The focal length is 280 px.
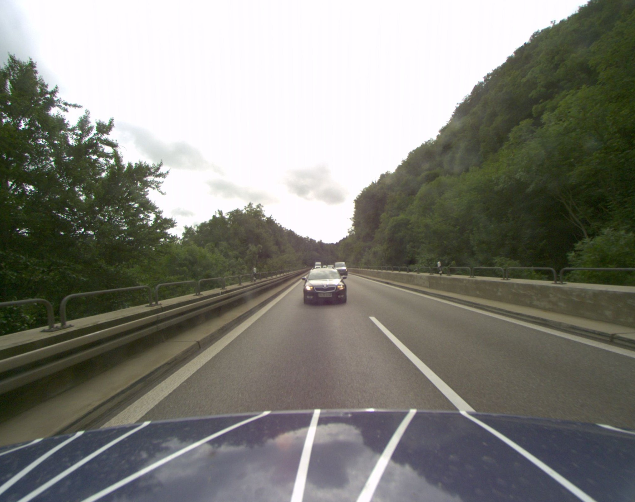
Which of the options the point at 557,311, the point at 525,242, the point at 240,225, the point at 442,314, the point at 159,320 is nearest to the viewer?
the point at 159,320

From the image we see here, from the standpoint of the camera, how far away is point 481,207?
2368 cm

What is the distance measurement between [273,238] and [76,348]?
247 feet

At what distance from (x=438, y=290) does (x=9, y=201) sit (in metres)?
15.5

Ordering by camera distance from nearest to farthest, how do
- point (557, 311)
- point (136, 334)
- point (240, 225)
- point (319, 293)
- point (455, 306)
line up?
point (136, 334) < point (557, 311) < point (455, 306) < point (319, 293) < point (240, 225)

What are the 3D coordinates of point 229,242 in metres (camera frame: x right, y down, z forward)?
(-17.47, -1.61, 56.50)

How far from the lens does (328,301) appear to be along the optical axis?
13157 mm

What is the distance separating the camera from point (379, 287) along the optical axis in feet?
65.4

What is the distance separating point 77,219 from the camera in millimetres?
9857

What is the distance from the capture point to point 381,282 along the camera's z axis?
933 inches

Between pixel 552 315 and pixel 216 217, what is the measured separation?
56.7 metres

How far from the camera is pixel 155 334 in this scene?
195 inches

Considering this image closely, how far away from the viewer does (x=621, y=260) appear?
989 centimetres

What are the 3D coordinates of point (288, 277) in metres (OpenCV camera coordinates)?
(-2.72, 2.47, 26.14)

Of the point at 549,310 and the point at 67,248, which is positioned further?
the point at 67,248

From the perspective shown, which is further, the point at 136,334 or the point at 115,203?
the point at 115,203

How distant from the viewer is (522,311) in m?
8.06

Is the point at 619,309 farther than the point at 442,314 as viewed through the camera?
No

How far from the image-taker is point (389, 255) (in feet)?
154

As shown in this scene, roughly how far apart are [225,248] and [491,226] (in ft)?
137

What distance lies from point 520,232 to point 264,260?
52025 millimetres

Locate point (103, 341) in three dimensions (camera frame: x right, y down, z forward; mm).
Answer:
(-3029, 1281, 3938)

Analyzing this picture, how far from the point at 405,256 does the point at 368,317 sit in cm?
4076
